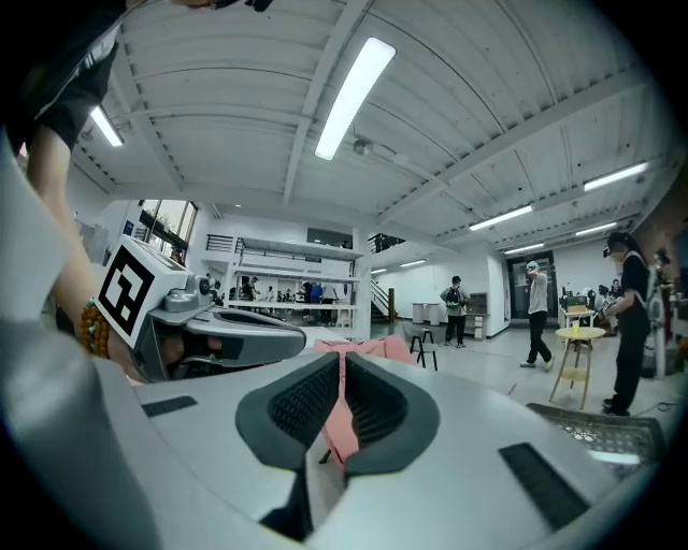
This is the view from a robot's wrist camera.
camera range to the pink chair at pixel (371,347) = 100.2 cm
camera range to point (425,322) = 532.4 cm
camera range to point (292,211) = 275.3 cm
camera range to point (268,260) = 776.0 cm
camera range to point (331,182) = 238.7 cm
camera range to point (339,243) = 862.1 cm
